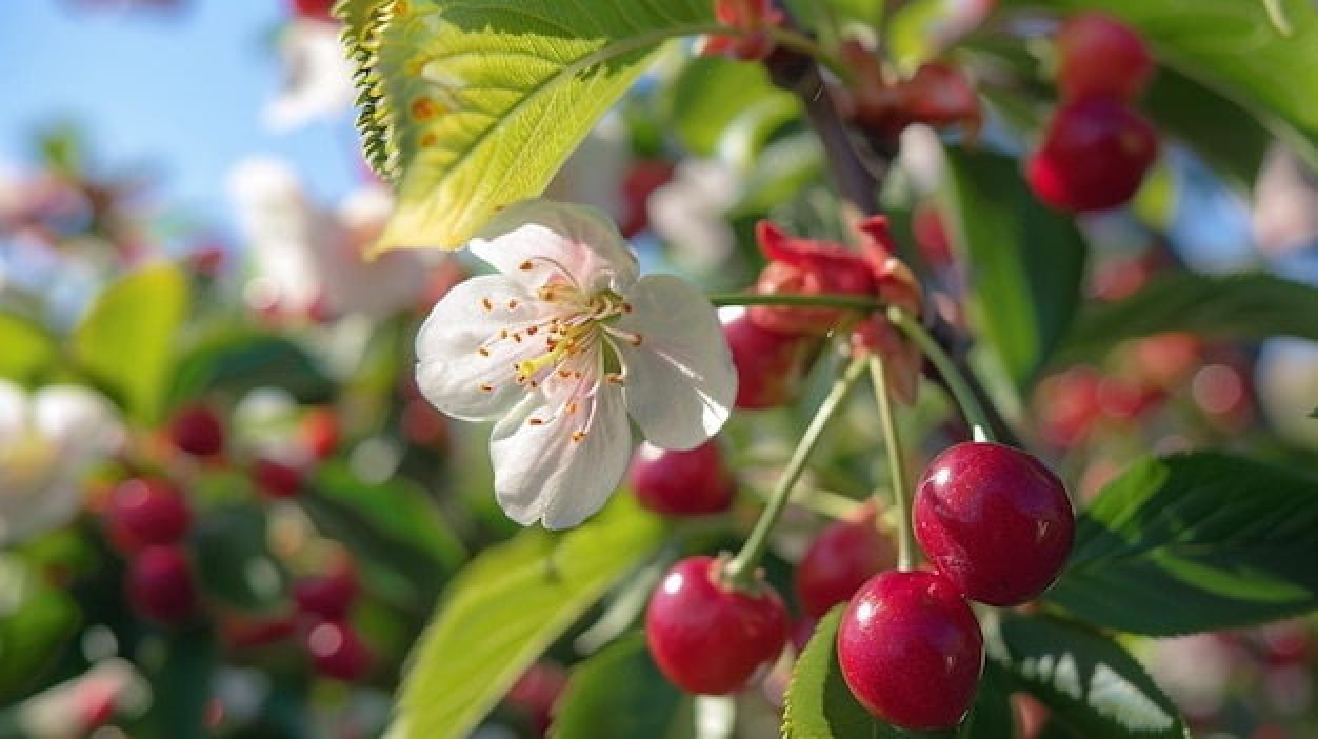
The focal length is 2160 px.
What's the physical length of the green stem at 788,481?
A: 15 millimeters
B: 33 millimeters
C: 159 millimeters
D: 73 millimeters

B

How far should the jaws open to grab the flower petal at 676,363?
A: 14 millimeters
B: 30 millimeters

A

The green stem at 788,481: how wide (mm)?

2 millimeters

Which is closer to the camera if you compare the green leaf at 1013,257 and the green stem at 788,481?
A: the green leaf
B: the green stem

B

Please estimate the real-world length of the flower petal at 676,363, taking its longest visible dimension. Give it in mm.

22 millimeters

